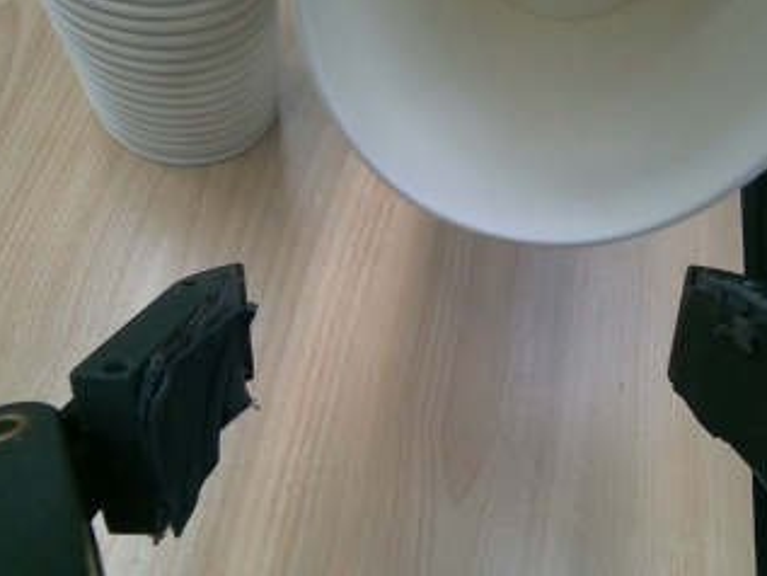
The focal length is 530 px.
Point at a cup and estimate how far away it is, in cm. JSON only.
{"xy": [172, 54], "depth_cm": 15.7}
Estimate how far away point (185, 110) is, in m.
0.181
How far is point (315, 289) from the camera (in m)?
0.205
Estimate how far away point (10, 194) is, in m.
0.191
